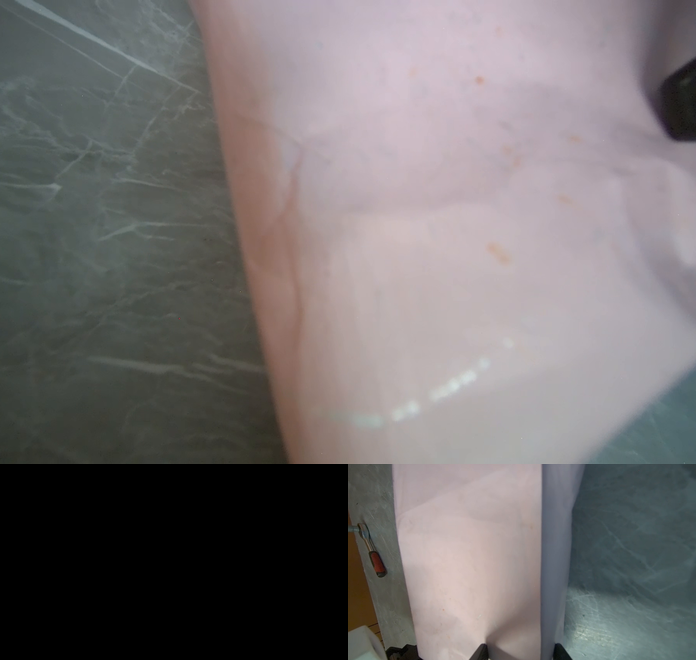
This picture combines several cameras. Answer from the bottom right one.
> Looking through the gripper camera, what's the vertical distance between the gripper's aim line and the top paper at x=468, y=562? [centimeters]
5.7 up
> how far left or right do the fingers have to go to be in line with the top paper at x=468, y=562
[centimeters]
3.0 to the left
